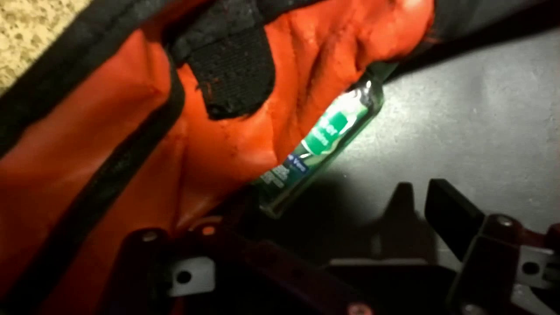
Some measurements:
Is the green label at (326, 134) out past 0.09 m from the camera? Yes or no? yes
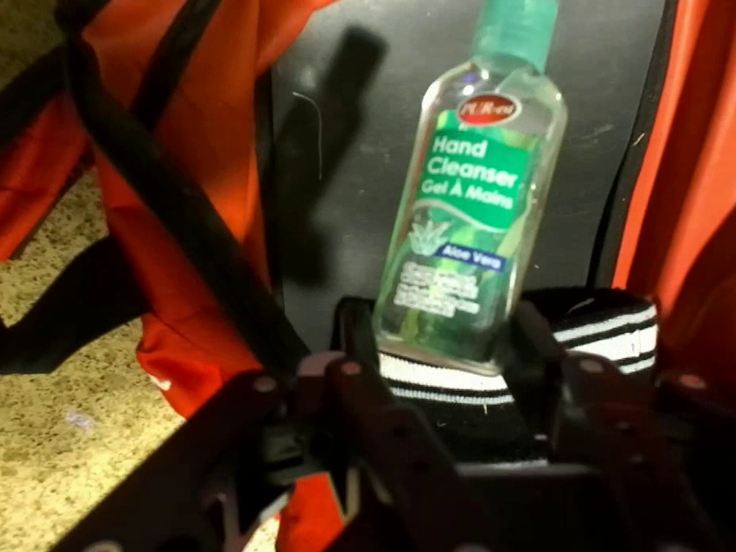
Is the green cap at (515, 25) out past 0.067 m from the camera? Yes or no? yes
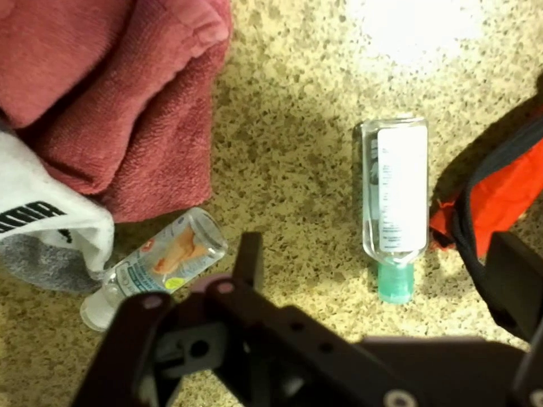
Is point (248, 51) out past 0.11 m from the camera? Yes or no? yes
